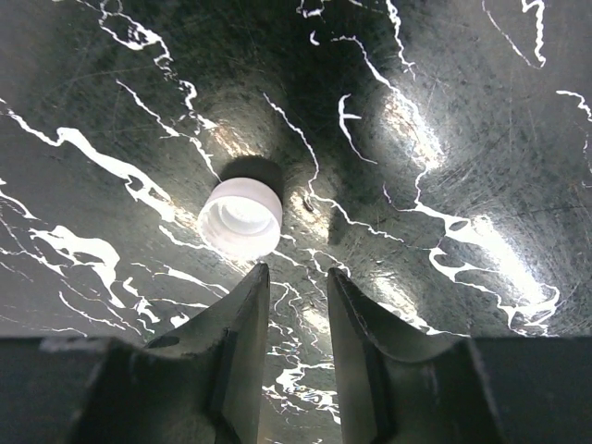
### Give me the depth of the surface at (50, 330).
Roughly 8.4 in.

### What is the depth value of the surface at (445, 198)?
Roughly 5.4 in.

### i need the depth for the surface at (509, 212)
Roughly 5.5 in.

